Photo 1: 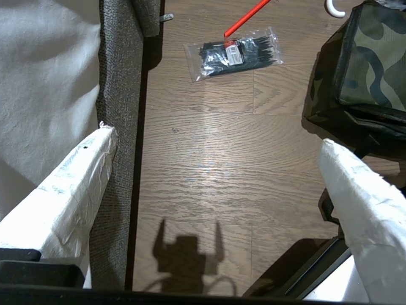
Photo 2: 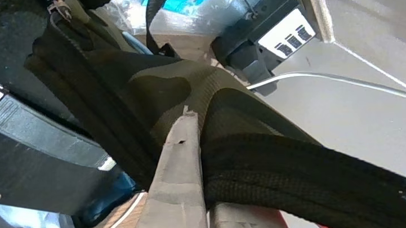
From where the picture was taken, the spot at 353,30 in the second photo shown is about 26 inches away.
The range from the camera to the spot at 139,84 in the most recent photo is 6 inches.
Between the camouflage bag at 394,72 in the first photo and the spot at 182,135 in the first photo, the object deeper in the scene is the spot at 182,135 in the first photo.
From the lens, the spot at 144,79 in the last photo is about 6 inches away.
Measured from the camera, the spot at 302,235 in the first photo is 26 inches away.
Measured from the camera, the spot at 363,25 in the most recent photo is 24 inches away.
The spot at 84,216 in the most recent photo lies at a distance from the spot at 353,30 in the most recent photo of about 21 inches.
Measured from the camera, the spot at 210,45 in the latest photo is 25 inches away.
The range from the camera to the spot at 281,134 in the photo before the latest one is 27 inches.
